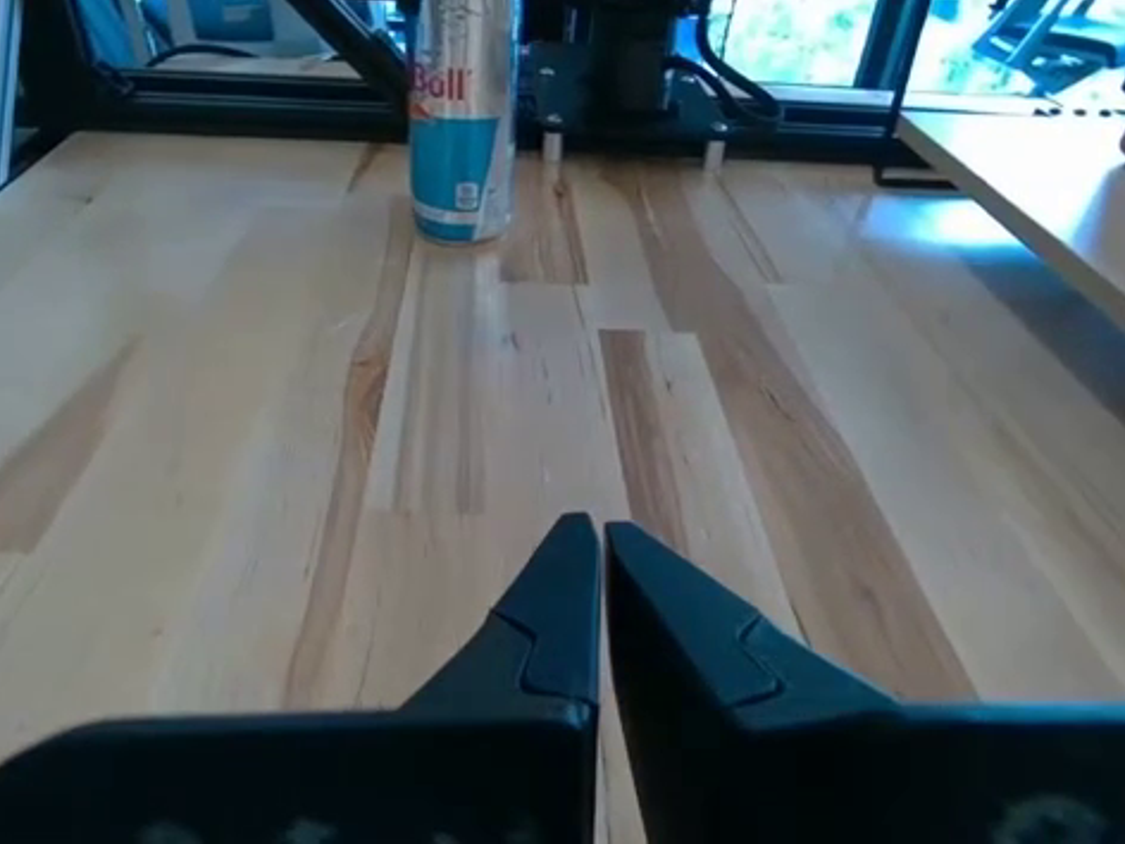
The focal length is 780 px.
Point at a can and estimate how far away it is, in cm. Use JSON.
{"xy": [463, 32], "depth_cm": 33.7}
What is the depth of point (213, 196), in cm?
43.2
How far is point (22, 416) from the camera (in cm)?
27.7
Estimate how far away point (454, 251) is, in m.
0.396
